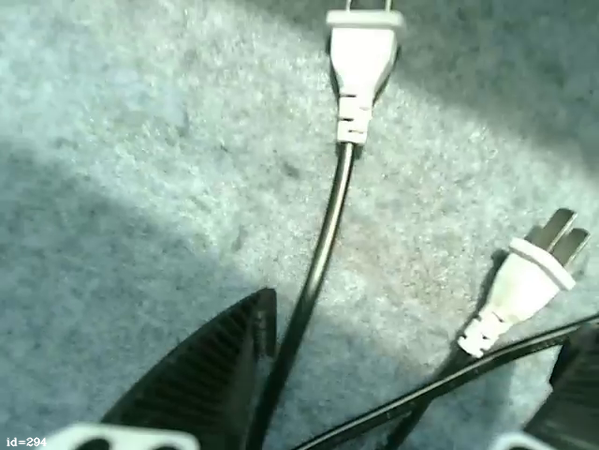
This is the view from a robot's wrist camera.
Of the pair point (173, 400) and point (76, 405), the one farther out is point (76, 405).
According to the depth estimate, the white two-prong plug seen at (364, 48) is 130 mm from the camera.
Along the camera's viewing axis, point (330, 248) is 139 mm out.
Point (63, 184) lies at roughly 140 mm from the camera.
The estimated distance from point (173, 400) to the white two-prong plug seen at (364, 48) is 109 mm.
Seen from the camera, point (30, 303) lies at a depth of 143 mm.
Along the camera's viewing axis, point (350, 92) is 135 mm out.
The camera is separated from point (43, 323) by 143 mm.
